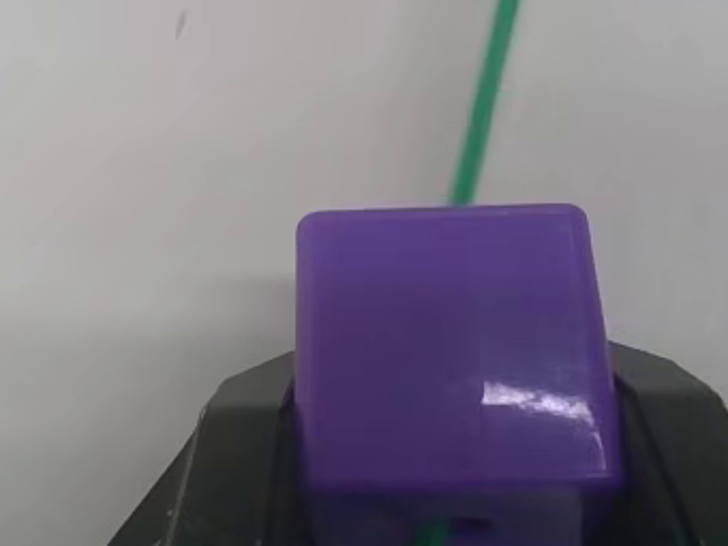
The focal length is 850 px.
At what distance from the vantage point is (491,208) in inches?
3.34

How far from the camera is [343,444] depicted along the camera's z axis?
0.245 ft

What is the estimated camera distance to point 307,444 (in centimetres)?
7.5

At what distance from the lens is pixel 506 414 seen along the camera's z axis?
0.074 m

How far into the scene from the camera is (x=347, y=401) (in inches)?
3.00

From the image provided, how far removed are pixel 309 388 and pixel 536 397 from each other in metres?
0.020

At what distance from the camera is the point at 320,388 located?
77 mm

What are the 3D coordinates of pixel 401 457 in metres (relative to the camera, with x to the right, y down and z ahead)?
(0.003, 0.016, 0.074)

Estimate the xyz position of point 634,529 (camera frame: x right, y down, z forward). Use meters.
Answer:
(0.023, 0.022, 0.072)

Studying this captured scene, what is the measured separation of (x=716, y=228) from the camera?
0.374 feet

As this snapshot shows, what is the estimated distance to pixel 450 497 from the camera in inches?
2.94

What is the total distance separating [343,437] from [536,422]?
0.056 ft

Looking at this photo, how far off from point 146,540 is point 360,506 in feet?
0.066

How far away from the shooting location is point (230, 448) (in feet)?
0.235

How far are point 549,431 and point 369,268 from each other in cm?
2.3

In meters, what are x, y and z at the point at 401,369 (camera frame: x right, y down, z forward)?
(0.003, 0.009, 0.077)

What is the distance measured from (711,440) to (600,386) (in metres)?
0.010
